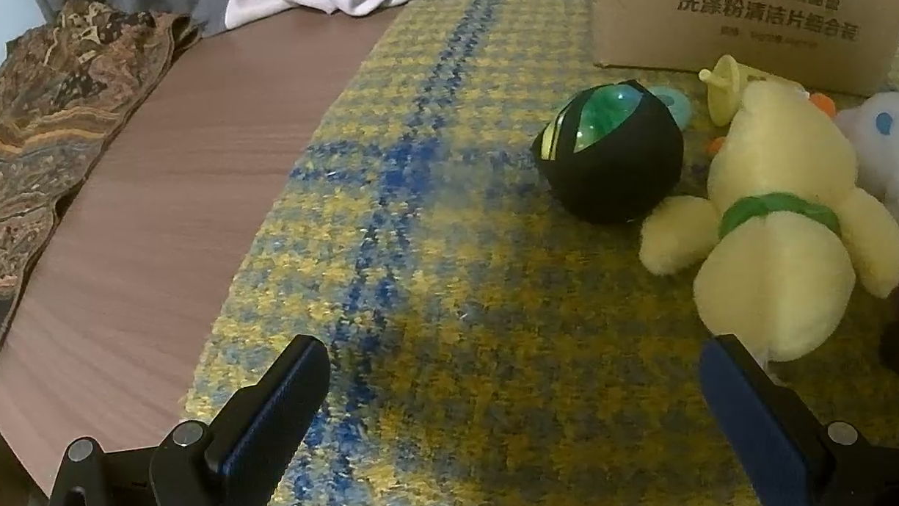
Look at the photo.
<question>To centre the black-green ball by extending the frame, which side should I extend, left or right? Answer in JSON.</question>
<answer>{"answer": "right"}</answer>
<question>Which way does the black-green ball slide in the picture if it's pulled away from the yellow plush, left or right? Answer in JSON.</question>
<answer>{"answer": "left"}</answer>
<question>In a left-to-right scan of the image, is the yellow plush met after or before the midpoint? Answer in JSON.</question>
<answer>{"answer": "after"}</answer>
